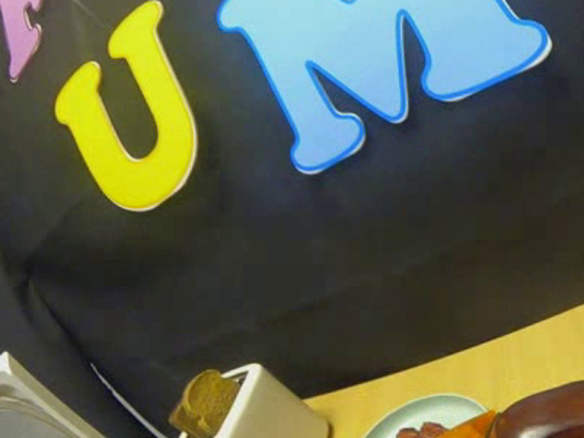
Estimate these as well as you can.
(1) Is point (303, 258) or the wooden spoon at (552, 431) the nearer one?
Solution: the wooden spoon at (552, 431)
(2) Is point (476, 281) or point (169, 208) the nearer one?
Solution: point (476, 281)
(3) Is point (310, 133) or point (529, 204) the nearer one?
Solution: point (529, 204)
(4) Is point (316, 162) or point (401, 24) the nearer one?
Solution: point (401, 24)
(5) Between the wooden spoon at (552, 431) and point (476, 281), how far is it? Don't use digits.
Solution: fifty-one centimetres
